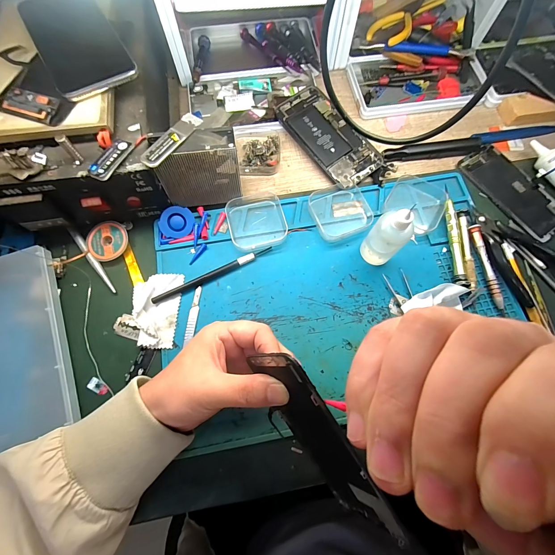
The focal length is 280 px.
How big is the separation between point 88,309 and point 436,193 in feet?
1.35

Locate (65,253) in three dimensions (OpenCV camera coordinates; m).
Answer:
(-0.239, -0.027, 0.313)

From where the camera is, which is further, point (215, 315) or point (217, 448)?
point (215, 315)

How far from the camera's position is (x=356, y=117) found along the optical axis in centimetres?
38.8

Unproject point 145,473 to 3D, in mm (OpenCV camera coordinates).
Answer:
(-99, 147, 208)

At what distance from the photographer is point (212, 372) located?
20.6 cm

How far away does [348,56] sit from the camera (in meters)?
0.39

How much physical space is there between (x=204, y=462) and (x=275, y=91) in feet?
1.49

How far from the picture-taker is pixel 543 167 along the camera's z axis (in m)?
0.34

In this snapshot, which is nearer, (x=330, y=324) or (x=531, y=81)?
(x=330, y=324)

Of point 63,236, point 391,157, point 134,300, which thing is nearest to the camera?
point 134,300

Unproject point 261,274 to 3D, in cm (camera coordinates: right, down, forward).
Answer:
(-1.8, -0.3, 30.7)

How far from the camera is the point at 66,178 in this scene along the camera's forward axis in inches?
9.65

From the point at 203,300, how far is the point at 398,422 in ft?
0.80

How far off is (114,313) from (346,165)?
0.32 m

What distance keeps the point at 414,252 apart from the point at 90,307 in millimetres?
361

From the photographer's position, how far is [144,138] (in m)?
0.26

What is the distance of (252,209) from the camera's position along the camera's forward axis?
1.079 ft

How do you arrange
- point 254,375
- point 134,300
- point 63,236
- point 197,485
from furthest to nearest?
1. point 63,236
2. point 134,300
3. point 197,485
4. point 254,375

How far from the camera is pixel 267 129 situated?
1.191 ft

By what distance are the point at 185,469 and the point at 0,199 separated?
11.55 inches

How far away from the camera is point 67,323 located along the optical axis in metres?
0.28

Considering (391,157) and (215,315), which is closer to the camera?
(215,315)
